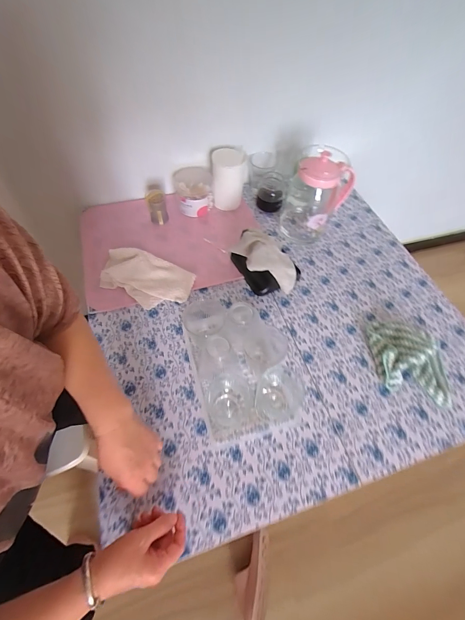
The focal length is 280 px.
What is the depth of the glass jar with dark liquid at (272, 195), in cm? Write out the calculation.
Opposite edges: (275, 172), (266, 213)
Real size ≈ 10.9 cm
Size in pixels = √((275 - 266)² + (213 - 172)²) = 42 px
Depth = focal length · real size / size in pixels = 280 · 10.9 / 42 = 72.7 cm
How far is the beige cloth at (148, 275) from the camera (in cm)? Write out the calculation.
Opposite edges: (106, 262), (187, 299)
Real size ≈ 19.2 cm
Size in pixels = √((187 - 106)² + (299 - 262)²) = 89 px
Depth = focal length · real size / size in pixels = 280 · 19.2 / 89 = 60.4 cm
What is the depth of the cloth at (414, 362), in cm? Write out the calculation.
Opposite edges: (366, 324), (450, 405)
Real size ≈ 22.3 cm
Size in pixels = √((450 - 366)² + (405 - 324)²) = 117 px
Depth = focal length · real size / size in pixels = 280 · 22.3 / 117 = 53.4 cm
